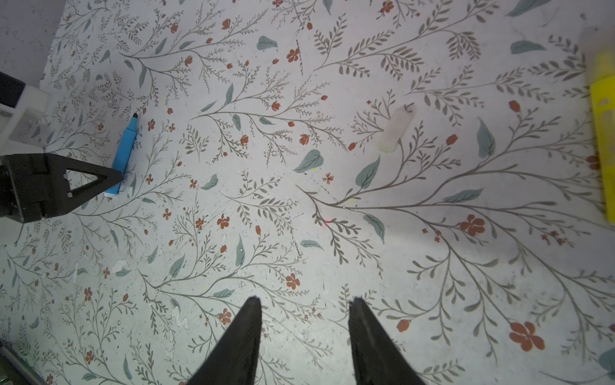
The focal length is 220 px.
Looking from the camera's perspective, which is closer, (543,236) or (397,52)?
(543,236)

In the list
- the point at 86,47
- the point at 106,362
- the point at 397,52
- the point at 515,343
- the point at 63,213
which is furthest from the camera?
the point at 86,47

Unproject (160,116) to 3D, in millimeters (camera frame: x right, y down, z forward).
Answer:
(-215, -97, 318)

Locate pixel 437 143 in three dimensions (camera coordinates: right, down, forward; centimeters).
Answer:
(11.6, -3.6, 18.9)

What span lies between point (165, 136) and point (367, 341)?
346mm

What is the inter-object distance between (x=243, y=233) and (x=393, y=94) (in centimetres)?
20.5

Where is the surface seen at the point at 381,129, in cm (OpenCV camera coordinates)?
(7.3, -5.2, 20.7)

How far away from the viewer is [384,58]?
0.709ft

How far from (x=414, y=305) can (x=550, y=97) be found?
186 mm

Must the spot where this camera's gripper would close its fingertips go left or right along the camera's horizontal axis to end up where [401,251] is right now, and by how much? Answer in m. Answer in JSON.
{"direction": "right", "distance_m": 0.084}

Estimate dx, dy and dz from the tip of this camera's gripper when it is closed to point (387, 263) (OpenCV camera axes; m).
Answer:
(0.073, 0.012, 0.093)

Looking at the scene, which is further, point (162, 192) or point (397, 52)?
point (162, 192)

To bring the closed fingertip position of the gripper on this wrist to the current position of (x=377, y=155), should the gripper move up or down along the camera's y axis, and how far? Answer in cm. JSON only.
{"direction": "up", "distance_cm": 7.8}

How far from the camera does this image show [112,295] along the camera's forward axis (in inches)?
11.69

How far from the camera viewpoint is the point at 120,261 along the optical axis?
0.301 m

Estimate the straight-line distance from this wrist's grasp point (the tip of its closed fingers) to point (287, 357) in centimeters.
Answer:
15.0

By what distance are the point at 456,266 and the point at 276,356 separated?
0.180m

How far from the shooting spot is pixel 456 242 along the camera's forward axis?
173 mm

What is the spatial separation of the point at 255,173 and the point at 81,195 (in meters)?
0.229

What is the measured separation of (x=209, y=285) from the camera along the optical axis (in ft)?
0.807

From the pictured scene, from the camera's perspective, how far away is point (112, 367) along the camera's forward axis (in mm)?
277

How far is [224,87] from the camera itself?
28.4 centimetres

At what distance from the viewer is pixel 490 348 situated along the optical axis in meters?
0.157

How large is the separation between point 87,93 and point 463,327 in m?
0.636

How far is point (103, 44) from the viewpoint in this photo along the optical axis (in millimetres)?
406

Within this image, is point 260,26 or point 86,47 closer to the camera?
point 260,26

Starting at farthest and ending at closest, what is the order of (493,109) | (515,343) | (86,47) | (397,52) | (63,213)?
1. (86,47)
2. (63,213)
3. (397,52)
4. (493,109)
5. (515,343)
